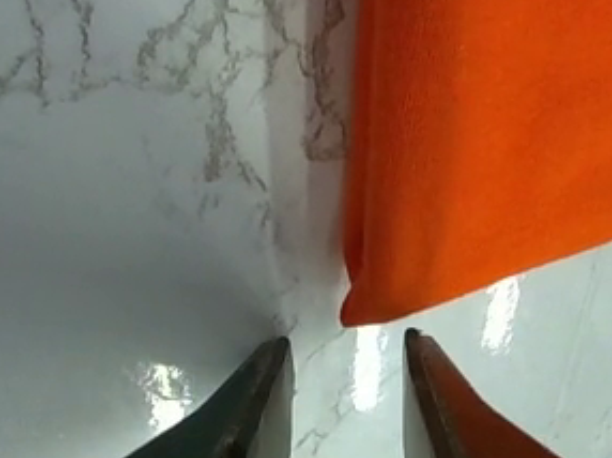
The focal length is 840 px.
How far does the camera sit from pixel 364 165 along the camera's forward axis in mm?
129

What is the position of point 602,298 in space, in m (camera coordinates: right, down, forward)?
(0.072, 0.017, 0.200)

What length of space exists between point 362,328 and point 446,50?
65mm

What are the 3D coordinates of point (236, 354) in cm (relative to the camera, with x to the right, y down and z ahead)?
(-1.2, 2.2, 14.5)

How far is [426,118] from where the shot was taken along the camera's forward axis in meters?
0.12

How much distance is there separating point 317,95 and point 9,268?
0.162ft

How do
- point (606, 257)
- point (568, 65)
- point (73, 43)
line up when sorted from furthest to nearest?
point (606, 257) > point (568, 65) > point (73, 43)

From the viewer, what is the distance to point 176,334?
0.446 feet

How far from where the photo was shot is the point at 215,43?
111mm

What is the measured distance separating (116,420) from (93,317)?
0.02m

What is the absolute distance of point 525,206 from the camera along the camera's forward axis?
5.44 inches

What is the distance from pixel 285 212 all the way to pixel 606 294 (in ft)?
0.34

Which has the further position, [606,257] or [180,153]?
[606,257]

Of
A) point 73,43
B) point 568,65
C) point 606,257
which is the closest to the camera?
point 73,43

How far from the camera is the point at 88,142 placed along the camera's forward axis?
11.0 centimetres

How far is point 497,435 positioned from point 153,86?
0.06 metres

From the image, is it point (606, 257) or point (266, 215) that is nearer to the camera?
point (266, 215)

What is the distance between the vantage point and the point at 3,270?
4.48 inches

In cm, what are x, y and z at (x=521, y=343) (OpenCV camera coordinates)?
(5.0, 2.7, 19.2)

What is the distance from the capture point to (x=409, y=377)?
5.33 inches

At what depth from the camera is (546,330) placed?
195 mm

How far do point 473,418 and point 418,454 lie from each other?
19 mm

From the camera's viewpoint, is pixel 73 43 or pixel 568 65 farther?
pixel 568 65
